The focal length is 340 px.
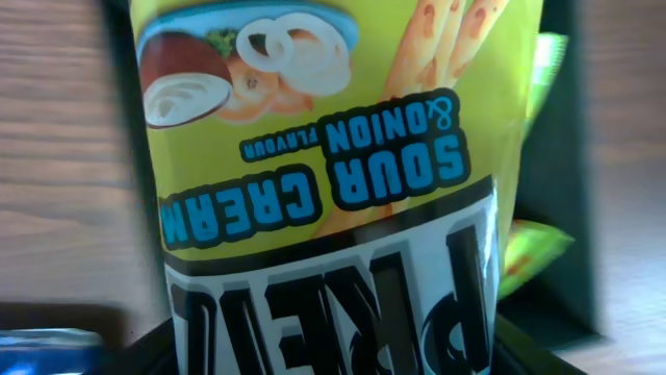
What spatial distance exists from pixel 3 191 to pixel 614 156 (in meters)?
0.388

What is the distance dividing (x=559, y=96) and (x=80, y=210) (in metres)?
0.311

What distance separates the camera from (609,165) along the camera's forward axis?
243mm

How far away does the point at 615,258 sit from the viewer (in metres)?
0.251

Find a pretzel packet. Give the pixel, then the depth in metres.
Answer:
(333, 208), 0.057 metres

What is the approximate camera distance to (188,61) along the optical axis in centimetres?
5.7

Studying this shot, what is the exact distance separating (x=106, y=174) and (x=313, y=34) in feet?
0.597

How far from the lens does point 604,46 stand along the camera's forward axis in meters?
0.235

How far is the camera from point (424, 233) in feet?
0.190

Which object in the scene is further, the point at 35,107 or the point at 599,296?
the point at 599,296

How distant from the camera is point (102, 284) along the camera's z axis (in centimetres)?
19.3

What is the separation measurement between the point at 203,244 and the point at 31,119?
193 mm

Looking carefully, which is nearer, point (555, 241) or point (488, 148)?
point (488, 148)

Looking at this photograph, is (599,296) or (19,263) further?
(599,296)

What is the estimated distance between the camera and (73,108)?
7.20 inches

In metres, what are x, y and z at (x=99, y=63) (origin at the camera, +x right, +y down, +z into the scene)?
(-0.129, -0.068, 0.183)

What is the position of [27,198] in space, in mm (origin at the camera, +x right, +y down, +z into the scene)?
(-168, 6, 183)

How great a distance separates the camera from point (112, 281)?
19.3 cm
